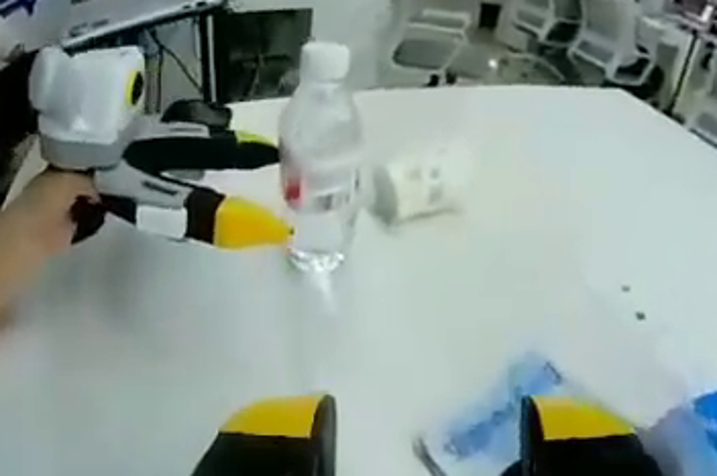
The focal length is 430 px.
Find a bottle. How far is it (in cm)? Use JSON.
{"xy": [320, 119], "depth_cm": 26.9}
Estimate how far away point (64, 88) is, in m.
0.185
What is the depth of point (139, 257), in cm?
32.1
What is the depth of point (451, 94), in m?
0.717
